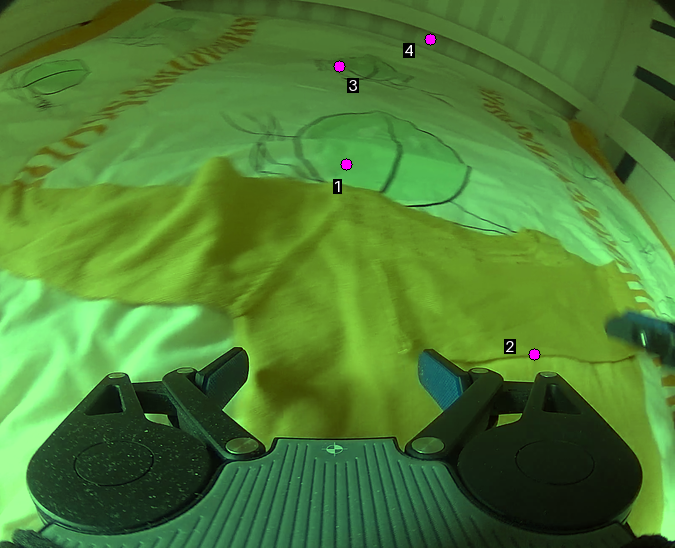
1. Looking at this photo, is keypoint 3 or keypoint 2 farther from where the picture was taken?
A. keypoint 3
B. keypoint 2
A. keypoint 3
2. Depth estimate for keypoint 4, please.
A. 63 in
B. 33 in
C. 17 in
B. 33 in
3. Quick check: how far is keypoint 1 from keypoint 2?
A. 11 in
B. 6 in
A. 11 in
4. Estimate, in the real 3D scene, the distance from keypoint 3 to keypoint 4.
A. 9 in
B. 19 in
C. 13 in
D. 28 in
B. 19 in
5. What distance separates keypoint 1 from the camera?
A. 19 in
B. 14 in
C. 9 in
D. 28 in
B. 14 in
